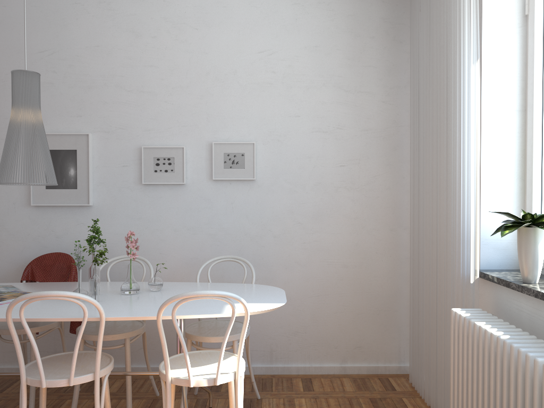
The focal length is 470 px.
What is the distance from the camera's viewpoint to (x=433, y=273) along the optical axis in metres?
2.85

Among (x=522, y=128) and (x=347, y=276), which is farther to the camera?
(x=347, y=276)

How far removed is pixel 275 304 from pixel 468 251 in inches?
39.4

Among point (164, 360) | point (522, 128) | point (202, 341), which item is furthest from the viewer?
point (202, 341)

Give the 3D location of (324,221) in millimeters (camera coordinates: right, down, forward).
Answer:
(391, 71, 3483)

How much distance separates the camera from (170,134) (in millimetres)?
3459

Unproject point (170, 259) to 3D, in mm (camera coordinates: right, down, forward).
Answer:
(-748, 349, 3480)

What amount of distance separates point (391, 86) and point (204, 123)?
140cm

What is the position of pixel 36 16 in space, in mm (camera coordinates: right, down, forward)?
(-1712, -1424, 3431)

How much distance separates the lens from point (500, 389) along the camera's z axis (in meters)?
1.75

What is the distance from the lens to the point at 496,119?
7.80ft

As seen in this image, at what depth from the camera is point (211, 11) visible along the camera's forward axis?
344cm

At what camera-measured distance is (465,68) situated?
7.82 ft

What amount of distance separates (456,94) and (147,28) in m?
2.23

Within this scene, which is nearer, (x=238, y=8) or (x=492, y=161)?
(x=492, y=161)

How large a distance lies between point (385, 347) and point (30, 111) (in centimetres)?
280

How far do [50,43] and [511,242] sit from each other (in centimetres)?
332

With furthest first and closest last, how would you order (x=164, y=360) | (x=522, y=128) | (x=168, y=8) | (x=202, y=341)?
(x=168, y=8) > (x=202, y=341) > (x=522, y=128) > (x=164, y=360)

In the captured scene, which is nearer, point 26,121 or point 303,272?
point 26,121

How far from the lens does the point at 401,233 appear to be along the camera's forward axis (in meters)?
3.49

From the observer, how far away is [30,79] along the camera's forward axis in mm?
2421

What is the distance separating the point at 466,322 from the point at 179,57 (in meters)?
2.62

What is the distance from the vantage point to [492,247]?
2392 millimetres
